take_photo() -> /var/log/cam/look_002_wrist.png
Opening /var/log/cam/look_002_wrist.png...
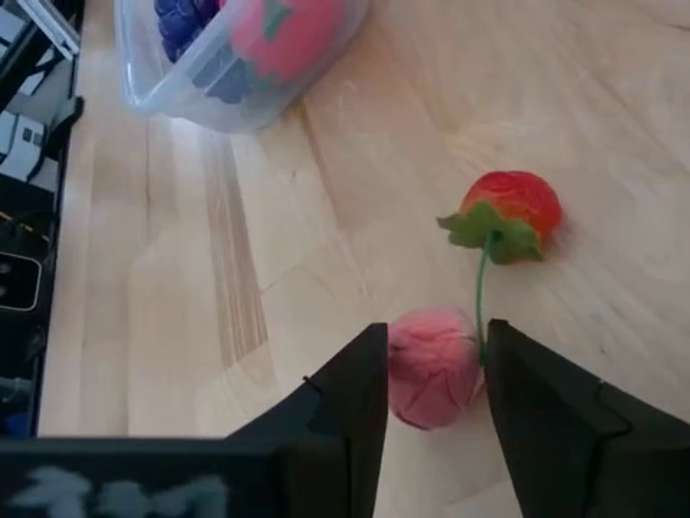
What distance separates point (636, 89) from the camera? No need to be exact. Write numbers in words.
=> One hundred sixteen millimetres.
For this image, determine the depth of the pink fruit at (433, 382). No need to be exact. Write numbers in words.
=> One hundred three millimetres.
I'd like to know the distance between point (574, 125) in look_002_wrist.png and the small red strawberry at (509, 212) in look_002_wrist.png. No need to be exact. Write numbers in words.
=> Thirty-seven millimetres.
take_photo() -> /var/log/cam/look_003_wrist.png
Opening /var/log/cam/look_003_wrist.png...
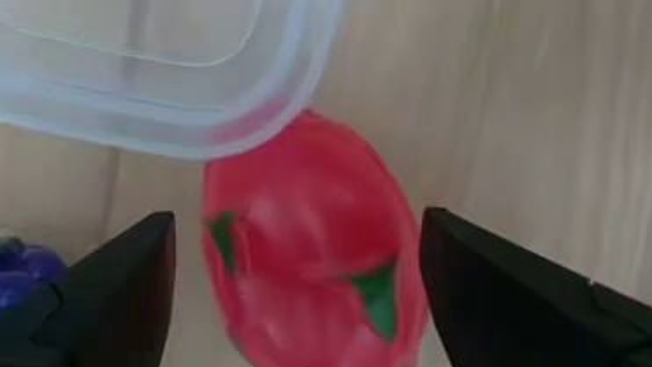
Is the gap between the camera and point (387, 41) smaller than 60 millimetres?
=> No.
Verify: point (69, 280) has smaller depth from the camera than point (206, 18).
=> Yes.
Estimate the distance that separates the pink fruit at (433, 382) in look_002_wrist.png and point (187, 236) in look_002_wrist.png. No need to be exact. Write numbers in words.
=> One hundred seventy-seven millimetres.
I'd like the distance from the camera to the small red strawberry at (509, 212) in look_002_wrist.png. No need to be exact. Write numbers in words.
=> One hundred twelve millimetres.
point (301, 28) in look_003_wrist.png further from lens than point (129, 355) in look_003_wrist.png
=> Yes.
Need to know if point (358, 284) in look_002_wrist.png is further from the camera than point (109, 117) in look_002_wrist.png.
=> No.
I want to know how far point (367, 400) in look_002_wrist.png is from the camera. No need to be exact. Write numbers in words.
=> Seventy-three millimetres.
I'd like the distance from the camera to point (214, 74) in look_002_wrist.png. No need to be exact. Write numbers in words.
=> One hundred eighty-nine millimetres.
